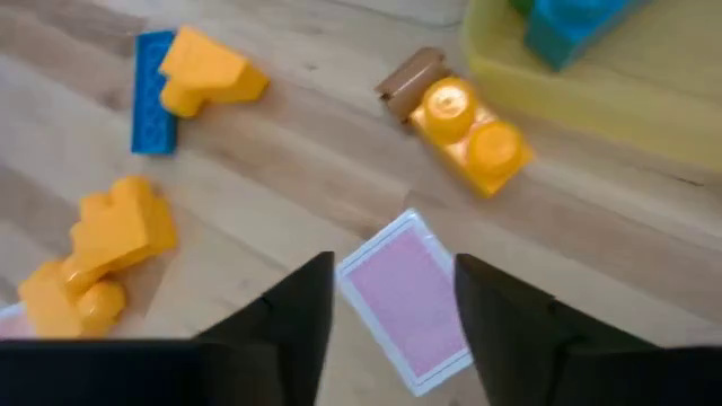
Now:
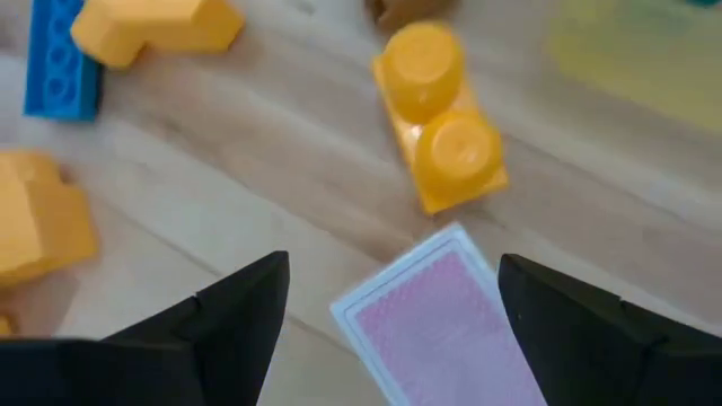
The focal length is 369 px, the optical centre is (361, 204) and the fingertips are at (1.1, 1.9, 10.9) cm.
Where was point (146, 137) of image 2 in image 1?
[208, 162]
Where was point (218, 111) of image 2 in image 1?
[255, 141]
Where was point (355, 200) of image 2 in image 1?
[348, 197]
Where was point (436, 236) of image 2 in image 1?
[399, 217]
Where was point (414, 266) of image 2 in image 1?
[385, 239]
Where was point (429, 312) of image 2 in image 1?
[396, 271]
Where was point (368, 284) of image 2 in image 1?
[355, 253]
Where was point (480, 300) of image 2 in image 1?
[429, 260]
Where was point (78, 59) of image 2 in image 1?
[162, 113]
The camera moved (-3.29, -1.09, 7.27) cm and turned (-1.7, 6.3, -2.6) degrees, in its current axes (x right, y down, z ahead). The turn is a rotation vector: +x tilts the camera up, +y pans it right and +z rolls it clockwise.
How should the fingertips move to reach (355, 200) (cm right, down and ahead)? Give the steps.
Match in image 1: (348, 197)
Lens distortion: small
Without the rotation = (348, 197) rotated by (1.7, -6.3, 2.6) degrees = (308, 184)
Shift in x = 308 - 355 = -47 px
Pixels from centre = 308 - 361 = -53 px
Depth = (focal length × move right - pixels from centre × move ahead) / shift = (369 × (-3.29) - (-53) × 7.27) / (-47) = (-1214.01 - (-385.31)) / (-47) = -828.7 / (-47) = 17.6 cm
Right of the camera = (x - centre x) × depth / focal length = (355 - 361) × 17.6 / 369 = -0.3 cm
Down from the camera = (y - centre y) × depth / focal length = (200 - 204) × 17.6 / 369 = -0.2 cm
From the fingertips = (right, down, depth) - fingertips = (-0.3, -0.2, 17.6) - (1.1, 1.9, 10.9) = (-1.4, -2.1, 6.7) cm
Would closing now pinch that exact spot? no
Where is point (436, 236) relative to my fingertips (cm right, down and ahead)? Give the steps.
Match in image 1: (399, 217)
Lens distortion: small
Without the rotation = (399, 217) rotated by (1.7, -6.3, 2.6) degrees = (358, 207)
Shift in x = 358 - 436 = -78 px
Pixels from centre = 358 - 361 = -3 px
Depth = (focal length × move right - pixels from centre × move ahead) / shift = (369 × (-3.29) - (-3) × 7.27) / (-78) = (-1214.01 - (-21.81)) / (-78) = -1192.2 / (-78) = 15.3 cm
Right of the camera = (x - centre x) × depth / focal length = (436 - 361) × 15.3 / 369 = 3.1 cm
Down from the camera = (y - centre y) × depth / focal length = (236 - 204) × 15.3 / 369 = 1.3 cm
From the fingertips = (right, down, depth) - fingertips = (3.1, 1.3, 15.3) - (1.1, 1.9, 10.9) = (2.0, -0.6, 4.4) cm
Would closing now pinch that exact spot? no
